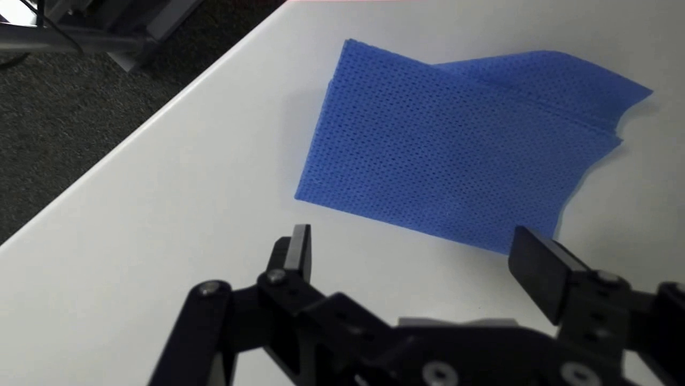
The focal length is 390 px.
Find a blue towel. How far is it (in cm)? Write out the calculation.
Location: (444, 145)
Opposite edges: (448, 239), (496, 56)
Span in the image = sqrt((496 - 448)**2 + (239 - 56)**2) = 189 px
Actual span ~ 12.5 cm
Distance = focal length * actual span / span in the image = 390 * 12.5 / 189 = 25.8 cm
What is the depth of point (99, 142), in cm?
109.2
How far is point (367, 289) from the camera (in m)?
0.30
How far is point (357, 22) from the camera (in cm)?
23.5
